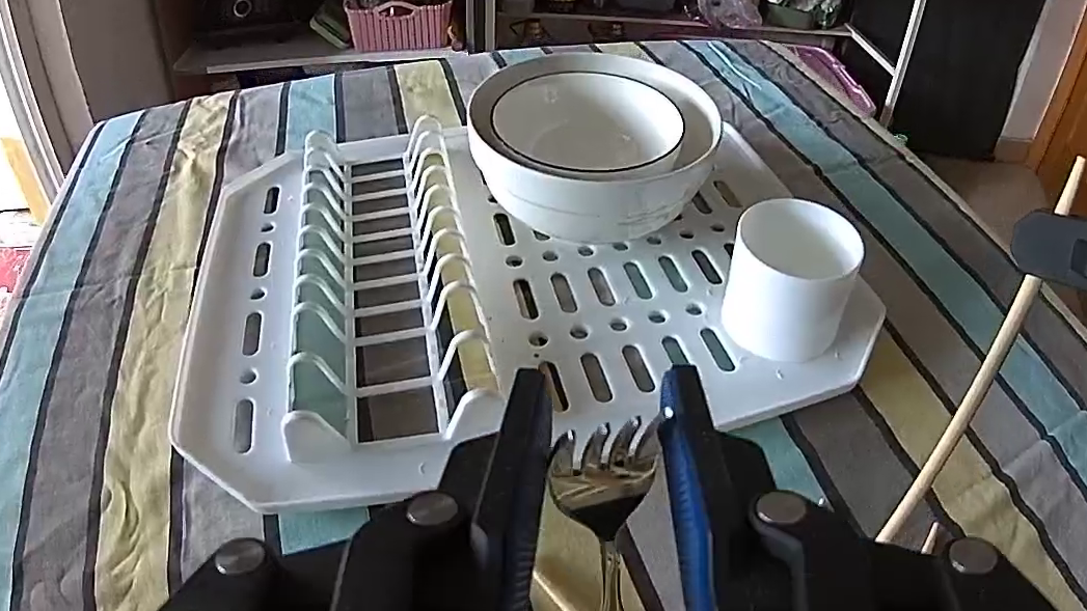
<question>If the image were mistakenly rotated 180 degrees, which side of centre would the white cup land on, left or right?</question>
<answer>Left</answer>
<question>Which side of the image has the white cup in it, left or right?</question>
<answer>Right</answer>
